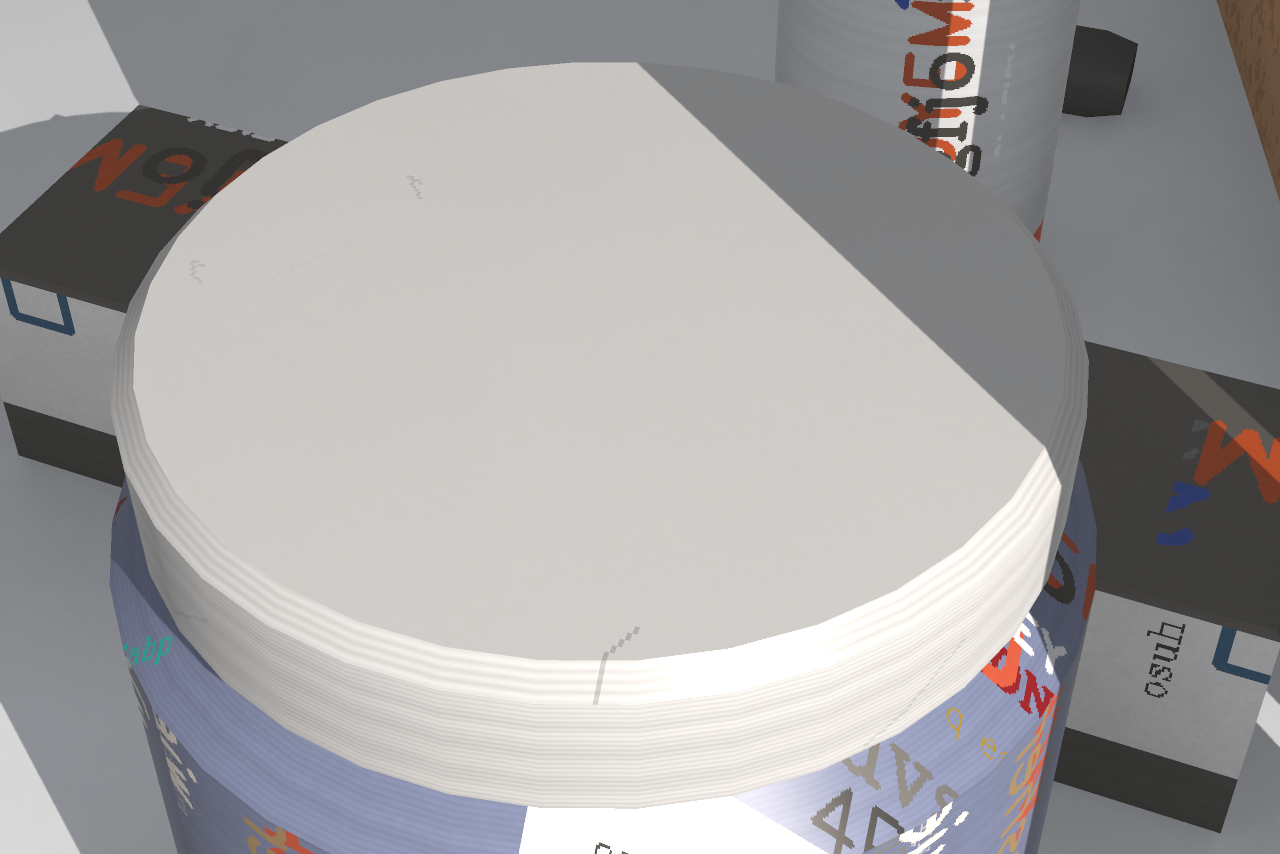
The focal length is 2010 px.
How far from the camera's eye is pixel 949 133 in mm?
297

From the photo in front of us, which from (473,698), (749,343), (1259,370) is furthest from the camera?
(1259,370)

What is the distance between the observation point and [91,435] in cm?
29.6

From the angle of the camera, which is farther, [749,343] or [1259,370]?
[1259,370]

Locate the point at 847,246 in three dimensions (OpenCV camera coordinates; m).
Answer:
(0.017, -0.015, 0.162)

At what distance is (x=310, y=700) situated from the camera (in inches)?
5.43

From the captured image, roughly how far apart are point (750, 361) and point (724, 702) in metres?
0.031

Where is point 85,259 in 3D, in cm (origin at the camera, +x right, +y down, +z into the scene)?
(-7.8, -2.3, 28.2)

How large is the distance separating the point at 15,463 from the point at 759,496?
19.5 centimetres

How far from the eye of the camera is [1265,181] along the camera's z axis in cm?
35.9

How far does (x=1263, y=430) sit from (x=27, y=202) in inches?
8.51

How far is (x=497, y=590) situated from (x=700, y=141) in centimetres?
5.4

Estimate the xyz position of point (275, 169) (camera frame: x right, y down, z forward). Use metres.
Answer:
(-0.031, -0.022, 0.170)

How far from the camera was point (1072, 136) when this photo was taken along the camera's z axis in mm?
370

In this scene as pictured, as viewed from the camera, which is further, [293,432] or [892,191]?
[892,191]

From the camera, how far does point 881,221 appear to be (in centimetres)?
16.4

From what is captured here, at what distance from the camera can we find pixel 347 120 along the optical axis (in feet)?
0.576

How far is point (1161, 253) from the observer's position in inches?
13.53

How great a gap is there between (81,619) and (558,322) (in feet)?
0.495

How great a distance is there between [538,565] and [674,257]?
0.035 m

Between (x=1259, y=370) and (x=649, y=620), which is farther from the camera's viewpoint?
(x=1259, y=370)

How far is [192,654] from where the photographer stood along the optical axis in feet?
0.497

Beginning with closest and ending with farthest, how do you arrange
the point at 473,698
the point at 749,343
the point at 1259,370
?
the point at 473,698, the point at 749,343, the point at 1259,370
